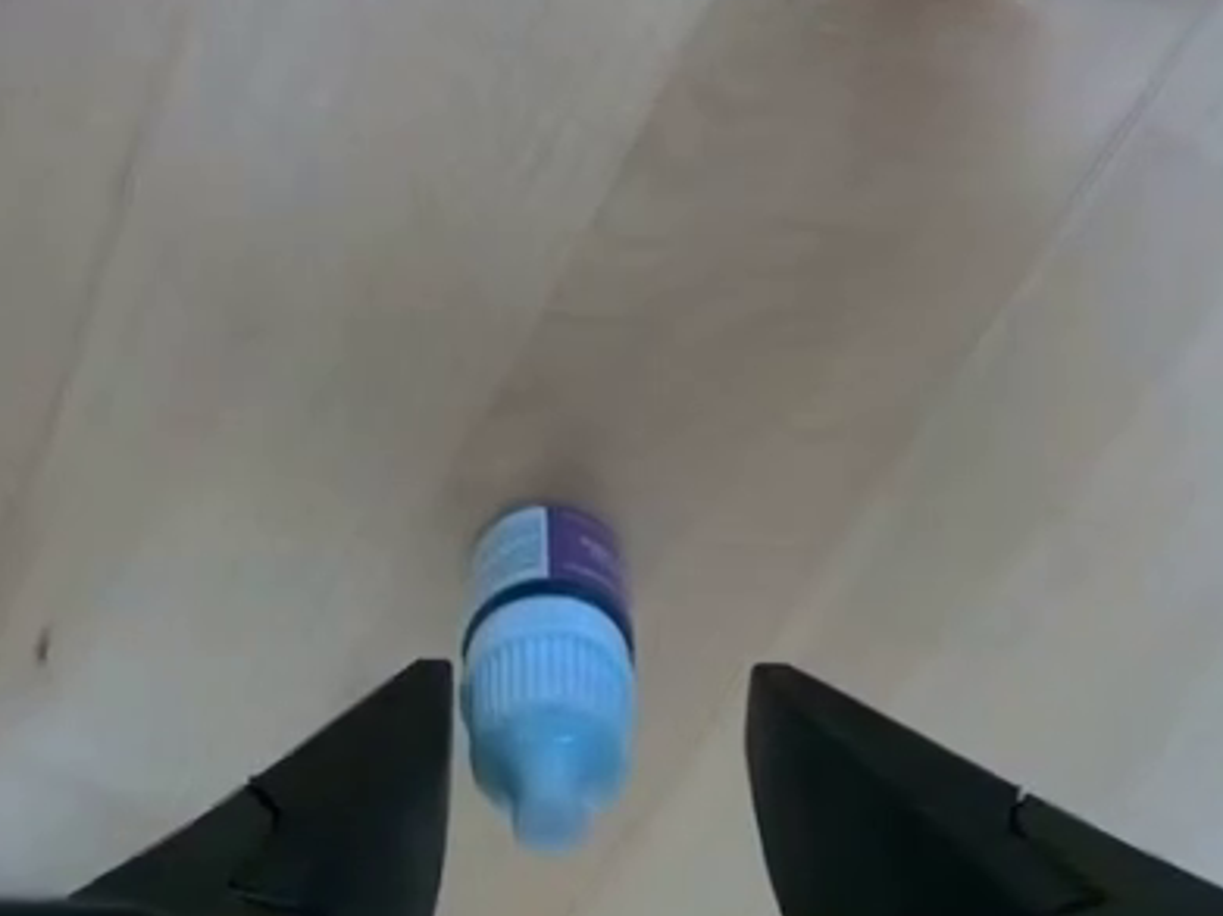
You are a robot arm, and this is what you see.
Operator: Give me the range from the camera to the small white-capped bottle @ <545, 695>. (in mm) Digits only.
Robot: 97
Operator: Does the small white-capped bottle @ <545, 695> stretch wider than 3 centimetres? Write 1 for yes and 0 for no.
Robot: 0
